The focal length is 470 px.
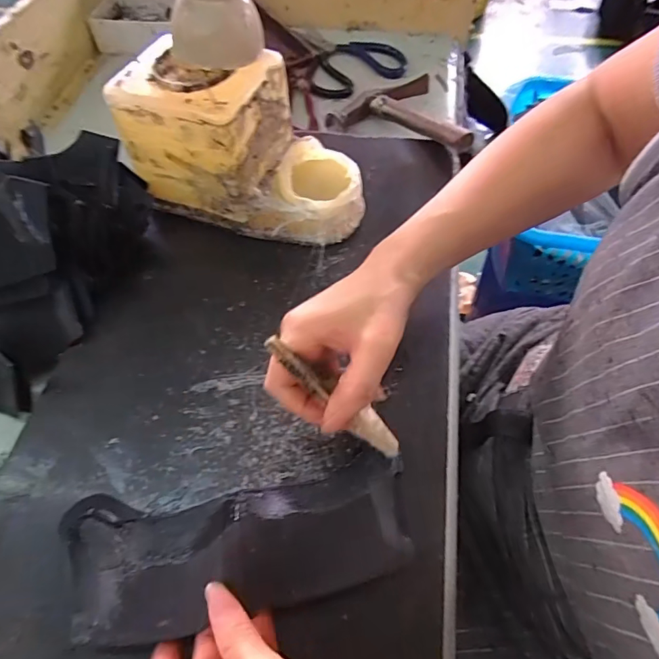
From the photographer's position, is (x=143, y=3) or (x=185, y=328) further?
(x=143, y=3)

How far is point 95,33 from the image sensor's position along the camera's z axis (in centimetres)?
63.9

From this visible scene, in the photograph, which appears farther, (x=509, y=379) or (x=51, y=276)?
(x=509, y=379)

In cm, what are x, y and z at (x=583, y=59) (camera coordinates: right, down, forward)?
(109.8, -117.3, 203.1)

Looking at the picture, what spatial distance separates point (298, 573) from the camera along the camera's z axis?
0.889 ft

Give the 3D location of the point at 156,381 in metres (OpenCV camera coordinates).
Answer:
(-0.132, 0.039, 0.350)

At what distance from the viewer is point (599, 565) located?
222 millimetres

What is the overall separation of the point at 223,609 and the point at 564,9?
9.371 ft

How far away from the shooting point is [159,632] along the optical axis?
25.5 cm

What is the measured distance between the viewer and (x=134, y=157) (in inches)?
15.62

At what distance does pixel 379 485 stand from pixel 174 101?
31.2 cm

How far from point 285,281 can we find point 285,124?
0.482 ft

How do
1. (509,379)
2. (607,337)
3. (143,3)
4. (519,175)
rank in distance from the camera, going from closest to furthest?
1. (607,337)
2. (519,175)
3. (509,379)
4. (143,3)

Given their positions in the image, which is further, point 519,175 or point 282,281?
point 282,281

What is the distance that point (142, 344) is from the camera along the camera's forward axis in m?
0.366

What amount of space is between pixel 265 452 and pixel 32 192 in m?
0.253

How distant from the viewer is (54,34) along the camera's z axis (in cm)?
57.5

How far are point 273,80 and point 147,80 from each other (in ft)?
0.322

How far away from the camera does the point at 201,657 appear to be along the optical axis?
0.246 metres

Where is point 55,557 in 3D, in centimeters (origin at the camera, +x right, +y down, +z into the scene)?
(-17.0, 14.0, 28.6)

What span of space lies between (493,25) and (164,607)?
2.774m

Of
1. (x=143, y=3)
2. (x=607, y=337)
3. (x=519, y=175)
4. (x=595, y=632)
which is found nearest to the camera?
(x=607, y=337)

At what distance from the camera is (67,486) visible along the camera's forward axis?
0.306 metres
